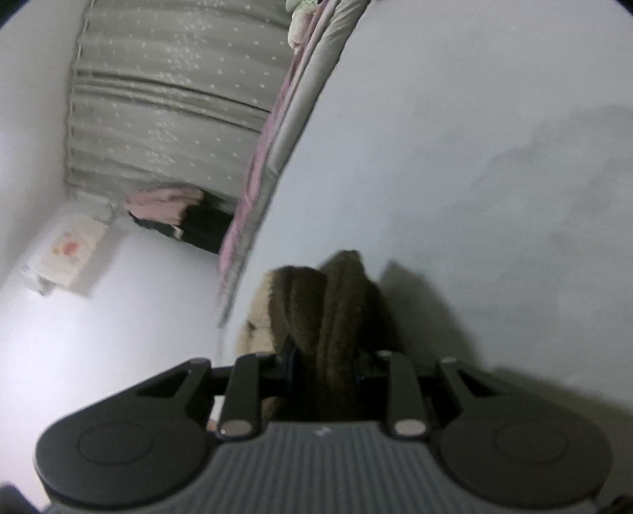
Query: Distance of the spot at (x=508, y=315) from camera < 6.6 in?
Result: yes
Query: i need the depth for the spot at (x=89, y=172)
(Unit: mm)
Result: Roughly 2188 mm.
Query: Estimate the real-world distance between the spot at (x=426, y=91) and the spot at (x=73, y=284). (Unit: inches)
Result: My estimate is 109.5 in.
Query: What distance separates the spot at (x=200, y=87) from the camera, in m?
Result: I'd estimate 1.828 m.
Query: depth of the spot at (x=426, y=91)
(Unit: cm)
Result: 20.6 cm, roughly.
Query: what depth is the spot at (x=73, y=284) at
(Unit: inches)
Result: Maybe 72.4 in.
